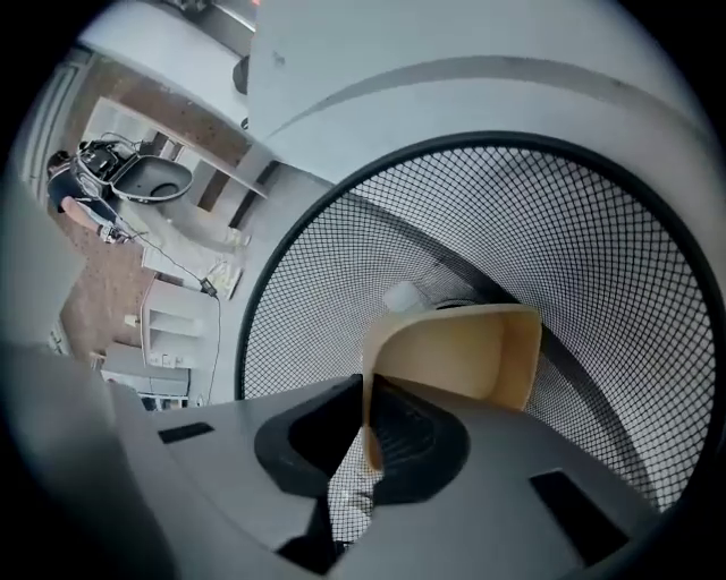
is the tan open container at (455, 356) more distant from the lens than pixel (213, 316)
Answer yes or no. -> No
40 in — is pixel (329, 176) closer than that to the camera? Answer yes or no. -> Yes
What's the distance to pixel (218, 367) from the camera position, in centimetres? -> I'd say 86.7 cm.
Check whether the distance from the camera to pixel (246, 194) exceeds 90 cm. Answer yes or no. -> Yes
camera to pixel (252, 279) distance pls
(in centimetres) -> Depth: 82.7 cm.
